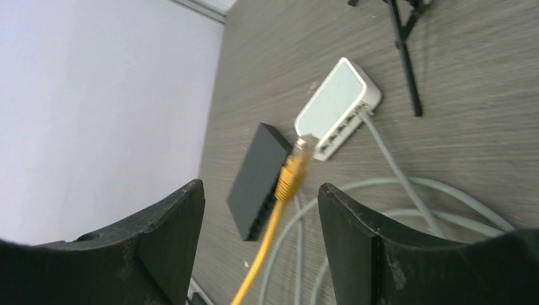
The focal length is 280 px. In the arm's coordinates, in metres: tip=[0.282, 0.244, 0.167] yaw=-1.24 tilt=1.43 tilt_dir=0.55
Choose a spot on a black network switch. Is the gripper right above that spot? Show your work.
Black network switch: at (257, 180)
Where the gripper would land: (417, 219)
Error right in the picture ≈ -0.211 m
Error up in the picture ≈ 0.094 m
Picture right, in the arm's axes = (cos(yaw), sin(yaw)) = (cos(-1.24), sin(-1.24)) = (0.325, -0.946)
Picture up, in the arm's axes = (-sin(yaw), cos(yaw)) = (0.946, 0.325)
Move = error right × picture right + error up × picture up = -0.211 × (0.325, -0.946) + 0.094 × (0.946, 0.325) = (0.020, 0.230) m
Goal = tip + move = (0.282, 0.244) + (0.020, 0.230) = (0.302, 0.474) m
Distance to move = √(0.020² + 0.230²) = 0.231 m
Lined up (within 0.02 m)? 0.231 ≥ 0.02, so no
